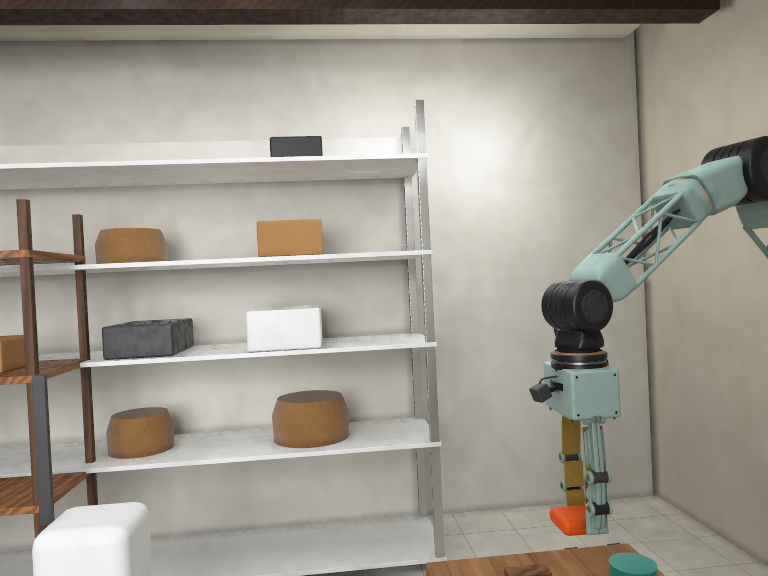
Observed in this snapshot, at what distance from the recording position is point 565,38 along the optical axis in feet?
11.995

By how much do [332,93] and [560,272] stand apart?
1791 mm

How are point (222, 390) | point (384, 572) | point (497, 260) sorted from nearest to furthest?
point (384, 572) < point (222, 390) < point (497, 260)

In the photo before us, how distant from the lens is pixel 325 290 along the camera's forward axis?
3386mm

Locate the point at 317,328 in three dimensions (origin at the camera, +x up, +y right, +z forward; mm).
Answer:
(-198, -326, 2849)

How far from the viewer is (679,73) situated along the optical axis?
3291 mm

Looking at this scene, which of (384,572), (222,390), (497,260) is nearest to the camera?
(384,572)

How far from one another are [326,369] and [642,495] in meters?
2.196

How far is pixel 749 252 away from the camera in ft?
9.242

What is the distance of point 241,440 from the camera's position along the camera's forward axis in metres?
3.112

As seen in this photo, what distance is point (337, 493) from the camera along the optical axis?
3.403 meters

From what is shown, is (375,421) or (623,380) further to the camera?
(623,380)

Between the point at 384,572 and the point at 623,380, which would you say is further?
the point at 623,380

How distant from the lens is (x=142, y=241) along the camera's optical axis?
289.6 cm

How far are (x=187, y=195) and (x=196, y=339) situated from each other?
2.691 feet

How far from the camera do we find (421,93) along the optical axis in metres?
3.567

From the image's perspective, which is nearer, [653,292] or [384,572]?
[384,572]

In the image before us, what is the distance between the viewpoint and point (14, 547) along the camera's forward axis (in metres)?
3.225

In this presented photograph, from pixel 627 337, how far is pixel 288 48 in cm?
276.3

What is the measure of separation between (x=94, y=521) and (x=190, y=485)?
4.838ft

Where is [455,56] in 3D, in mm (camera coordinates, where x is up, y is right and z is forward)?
(1427, 441, 3586)

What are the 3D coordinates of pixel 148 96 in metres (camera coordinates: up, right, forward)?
(1.121, -1.378, 3.405)

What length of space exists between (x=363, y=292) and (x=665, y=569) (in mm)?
2082
